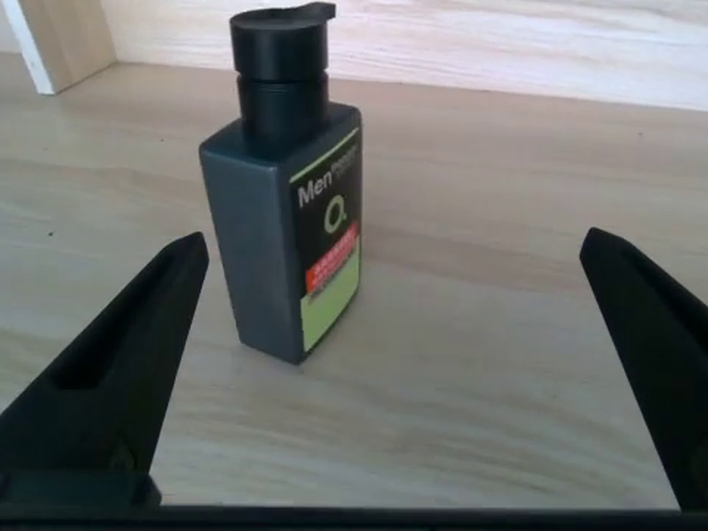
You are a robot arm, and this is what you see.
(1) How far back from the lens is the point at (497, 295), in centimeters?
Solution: 25.1 cm
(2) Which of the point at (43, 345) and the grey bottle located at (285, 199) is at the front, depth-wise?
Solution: the grey bottle located at (285, 199)
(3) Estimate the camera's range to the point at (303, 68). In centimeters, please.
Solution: 15.2 cm
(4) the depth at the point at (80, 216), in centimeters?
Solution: 30.8 cm
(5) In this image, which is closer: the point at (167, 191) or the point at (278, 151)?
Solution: the point at (278, 151)
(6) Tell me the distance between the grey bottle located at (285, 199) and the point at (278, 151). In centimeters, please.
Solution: 1.6 cm
